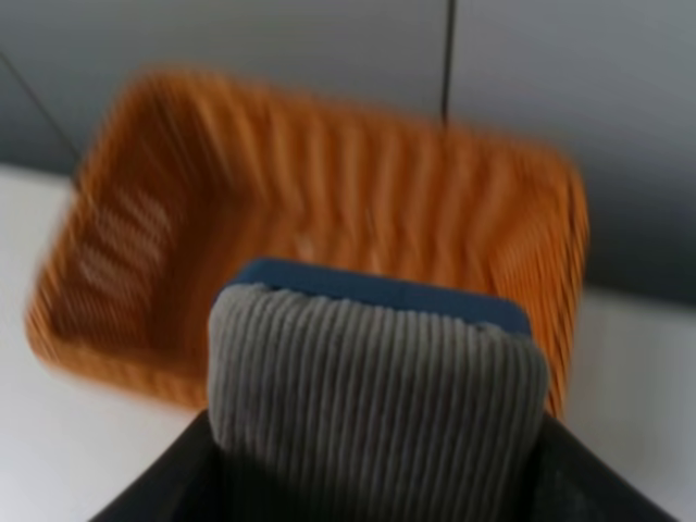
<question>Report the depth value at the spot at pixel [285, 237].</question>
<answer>Around 0.472 meters.</answer>
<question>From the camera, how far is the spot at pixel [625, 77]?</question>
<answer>0.456 meters or so.</answer>
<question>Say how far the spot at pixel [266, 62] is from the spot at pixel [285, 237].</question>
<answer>Best guess: 0.171 meters.</answer>
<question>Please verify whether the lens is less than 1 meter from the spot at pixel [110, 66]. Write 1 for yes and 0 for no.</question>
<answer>1</answer>
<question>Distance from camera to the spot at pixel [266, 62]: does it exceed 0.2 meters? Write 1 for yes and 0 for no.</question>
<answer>1</answer>
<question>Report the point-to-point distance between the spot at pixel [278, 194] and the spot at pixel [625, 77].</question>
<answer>I'd say 0.251 meters.</answer>
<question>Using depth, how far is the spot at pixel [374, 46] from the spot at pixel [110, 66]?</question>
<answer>Around 0.265 meters, point to point.</answer>
